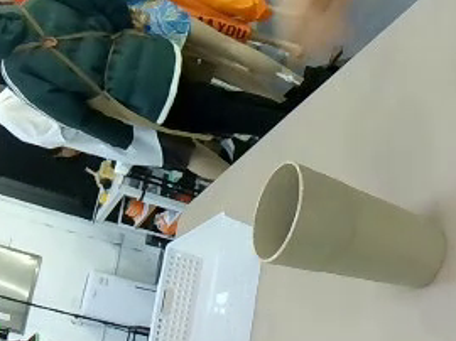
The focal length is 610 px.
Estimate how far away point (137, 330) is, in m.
4.096
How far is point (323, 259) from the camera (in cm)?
48.5
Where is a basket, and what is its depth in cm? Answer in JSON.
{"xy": [176, 297], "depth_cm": 104.5}
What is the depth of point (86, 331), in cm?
402.0
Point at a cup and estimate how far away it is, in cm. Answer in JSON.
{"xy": [347, 230], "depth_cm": 48.0}
